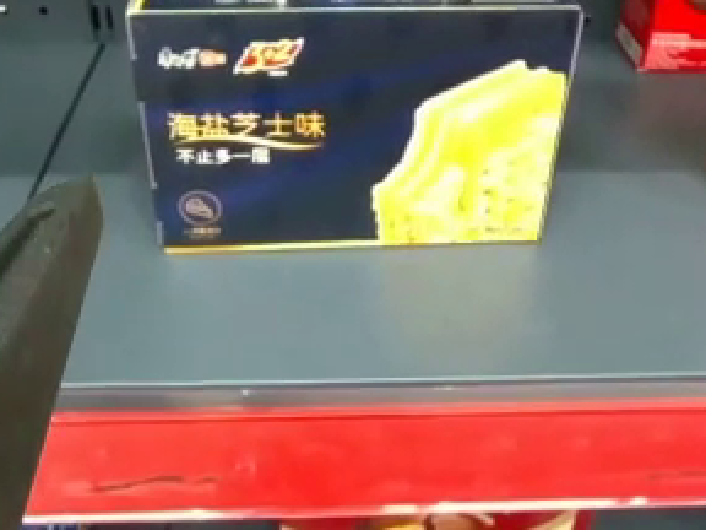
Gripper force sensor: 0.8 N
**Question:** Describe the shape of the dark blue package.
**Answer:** It is a rectangular box.

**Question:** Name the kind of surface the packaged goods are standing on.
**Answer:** A gray store shelf

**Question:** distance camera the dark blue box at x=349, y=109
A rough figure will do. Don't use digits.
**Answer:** twenty-nine centimetres

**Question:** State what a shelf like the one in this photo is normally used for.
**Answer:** It is normally used for holding and displaying products.

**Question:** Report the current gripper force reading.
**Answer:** The gripper force reading is 0.8 N.

